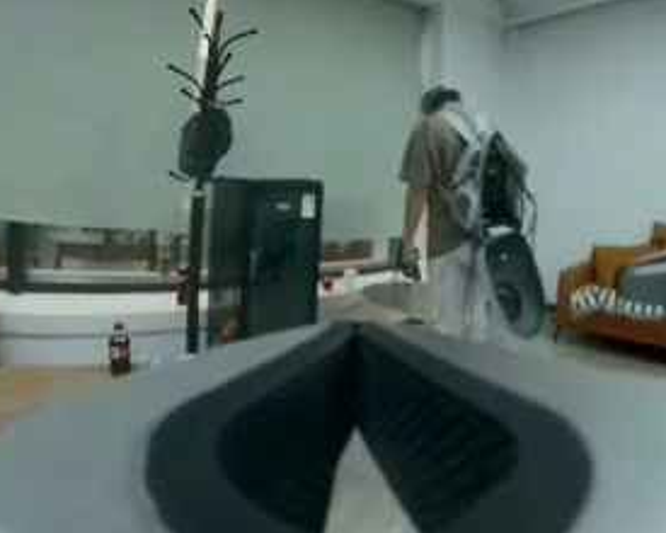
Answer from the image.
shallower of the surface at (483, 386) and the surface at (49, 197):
the surface at (483, 386)
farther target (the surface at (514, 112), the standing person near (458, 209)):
the surface at (514, 112)
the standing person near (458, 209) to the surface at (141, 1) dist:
178 centimetres
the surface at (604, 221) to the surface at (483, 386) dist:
316 centimetres
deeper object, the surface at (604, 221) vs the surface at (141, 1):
the surface at (604, 221)
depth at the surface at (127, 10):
132 centimetres
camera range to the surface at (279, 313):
158 centimetres
